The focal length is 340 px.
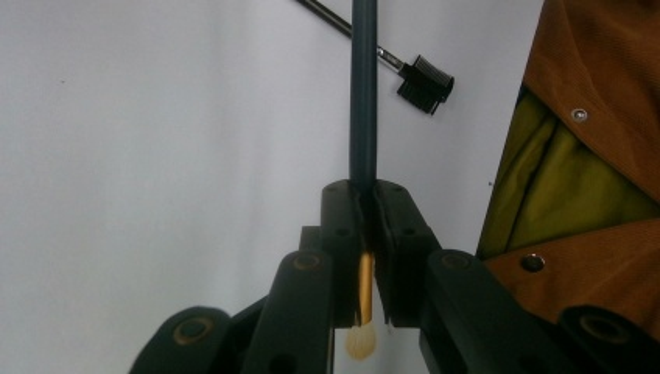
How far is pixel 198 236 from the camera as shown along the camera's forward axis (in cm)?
17.0

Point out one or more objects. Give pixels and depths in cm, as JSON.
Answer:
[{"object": "dark-handled brush", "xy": [361, 94], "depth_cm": 9.9}]

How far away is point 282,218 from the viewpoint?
17.5cm

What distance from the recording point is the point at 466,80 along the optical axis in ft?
0.602

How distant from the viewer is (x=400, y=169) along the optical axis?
0.181m

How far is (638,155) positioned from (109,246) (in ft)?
1.023

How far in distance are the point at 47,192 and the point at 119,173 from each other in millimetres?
34

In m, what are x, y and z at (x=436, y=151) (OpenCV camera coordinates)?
(0.057, -0.019, 0.183)

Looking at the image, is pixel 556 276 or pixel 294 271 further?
pixel 556 276

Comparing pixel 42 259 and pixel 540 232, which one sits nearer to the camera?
pixel 42 259

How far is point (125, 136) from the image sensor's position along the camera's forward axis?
16.5cm

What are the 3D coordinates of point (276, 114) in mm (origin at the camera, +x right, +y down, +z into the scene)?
(-28, -37, 173)

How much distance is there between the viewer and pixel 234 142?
0.561 feet

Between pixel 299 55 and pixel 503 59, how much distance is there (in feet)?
0.368

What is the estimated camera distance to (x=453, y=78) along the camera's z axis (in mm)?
179

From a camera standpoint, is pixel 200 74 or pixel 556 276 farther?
pixel 556 276

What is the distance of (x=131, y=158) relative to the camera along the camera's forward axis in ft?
0.543

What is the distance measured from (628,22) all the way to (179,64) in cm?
30.2
